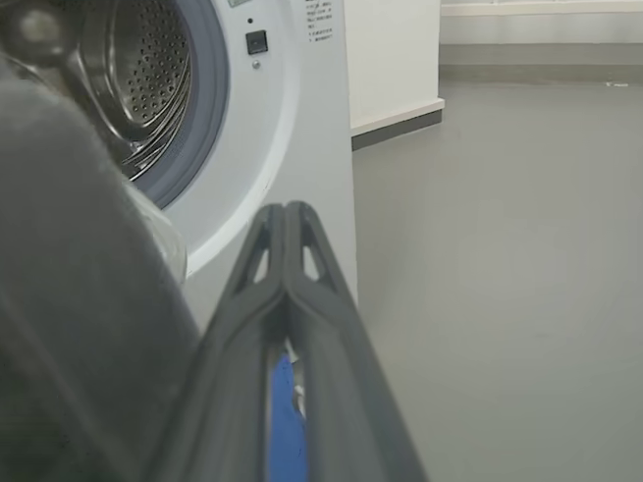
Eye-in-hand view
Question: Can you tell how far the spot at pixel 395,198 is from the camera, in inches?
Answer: 44in.

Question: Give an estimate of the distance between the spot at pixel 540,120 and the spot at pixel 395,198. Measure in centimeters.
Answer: 60cm.

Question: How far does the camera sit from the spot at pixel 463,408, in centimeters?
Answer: 68cm.

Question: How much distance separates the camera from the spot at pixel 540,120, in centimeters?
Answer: 139cm.

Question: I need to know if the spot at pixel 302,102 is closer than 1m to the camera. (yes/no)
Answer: Yes.

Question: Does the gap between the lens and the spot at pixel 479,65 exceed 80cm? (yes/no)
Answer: Yes.

